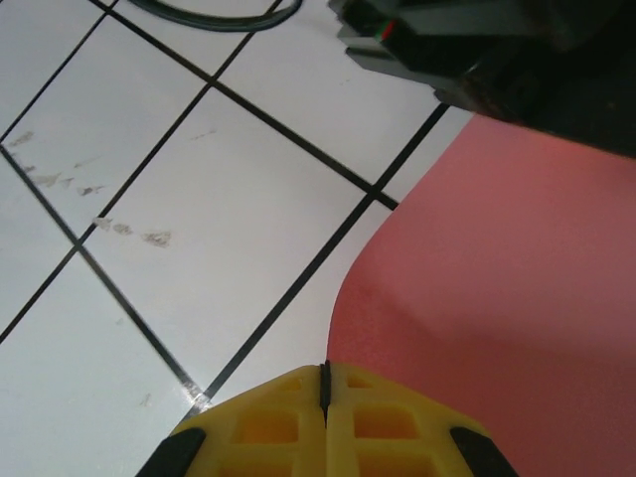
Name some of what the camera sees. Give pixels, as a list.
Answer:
- dark cable [214, 22]

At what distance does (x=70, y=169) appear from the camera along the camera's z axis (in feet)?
0.657

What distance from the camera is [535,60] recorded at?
74 mm

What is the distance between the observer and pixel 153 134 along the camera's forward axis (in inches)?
7.40

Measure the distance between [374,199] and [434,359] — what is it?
60 mm

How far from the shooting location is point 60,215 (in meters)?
0.194

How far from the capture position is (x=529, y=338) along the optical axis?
0.110m

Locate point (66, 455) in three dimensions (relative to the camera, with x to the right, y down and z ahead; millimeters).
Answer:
(-102, 86, 157)

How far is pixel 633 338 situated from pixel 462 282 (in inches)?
1.77

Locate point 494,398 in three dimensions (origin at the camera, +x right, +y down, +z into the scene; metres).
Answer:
(0.049, 0.044, 0.109)

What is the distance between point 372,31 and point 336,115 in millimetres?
73

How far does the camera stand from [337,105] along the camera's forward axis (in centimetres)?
16.0

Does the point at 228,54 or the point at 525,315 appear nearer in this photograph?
the point at 525,315

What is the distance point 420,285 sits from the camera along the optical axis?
0.404 feet

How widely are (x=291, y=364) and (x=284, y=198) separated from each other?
63mm

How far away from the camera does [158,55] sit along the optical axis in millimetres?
202

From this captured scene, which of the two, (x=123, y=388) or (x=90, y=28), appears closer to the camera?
(x=123, y=388)

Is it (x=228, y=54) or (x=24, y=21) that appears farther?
(x=24, y=21)
